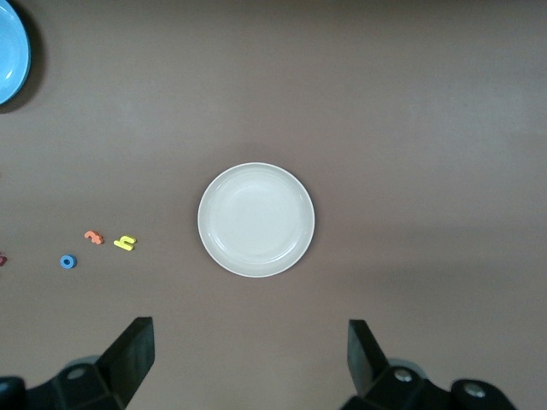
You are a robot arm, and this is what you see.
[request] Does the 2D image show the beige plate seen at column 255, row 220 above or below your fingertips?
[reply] Above.
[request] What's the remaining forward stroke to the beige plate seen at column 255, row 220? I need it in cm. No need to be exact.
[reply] About 42 cm.
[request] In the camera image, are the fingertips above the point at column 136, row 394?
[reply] Yes.
